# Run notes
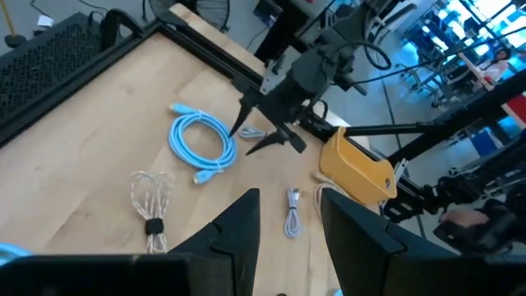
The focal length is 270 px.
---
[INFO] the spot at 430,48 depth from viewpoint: 418.7 centimeters
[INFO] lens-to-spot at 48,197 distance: 33.0 centimeters
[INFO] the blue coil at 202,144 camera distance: 51.4 centimeters
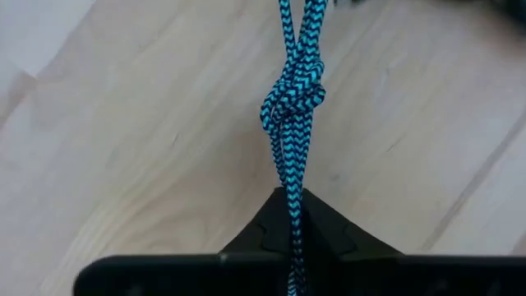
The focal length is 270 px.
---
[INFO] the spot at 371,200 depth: 13.0 centimeters
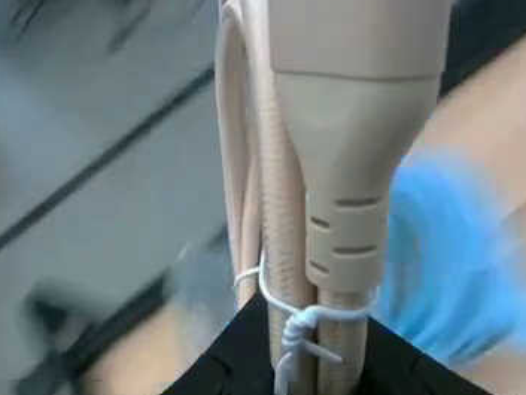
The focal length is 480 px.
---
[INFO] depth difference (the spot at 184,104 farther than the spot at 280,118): 174.6 centimeters
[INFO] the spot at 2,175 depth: 201.0 centimeters
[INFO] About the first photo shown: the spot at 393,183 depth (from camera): 70.1 centimeters
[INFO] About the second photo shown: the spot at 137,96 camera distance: 11.0 centimeters
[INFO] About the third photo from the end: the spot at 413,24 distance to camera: 415.8 centimeters
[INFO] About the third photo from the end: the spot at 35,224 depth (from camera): 30.9 centimeters
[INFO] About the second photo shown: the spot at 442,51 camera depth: 12.6 centimeters
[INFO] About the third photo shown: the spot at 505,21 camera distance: 43.1 centimeters
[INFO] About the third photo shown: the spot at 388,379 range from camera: 6.6 centimeters
